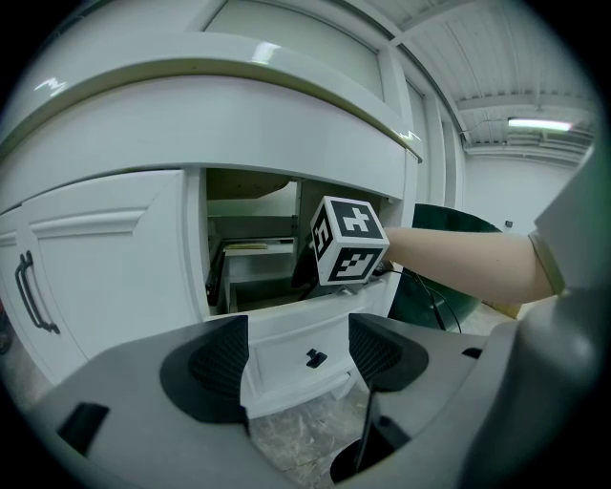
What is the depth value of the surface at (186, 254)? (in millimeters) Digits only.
104
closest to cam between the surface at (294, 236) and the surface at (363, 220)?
surface at (363, 220)
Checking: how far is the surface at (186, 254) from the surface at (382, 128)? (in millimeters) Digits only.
269
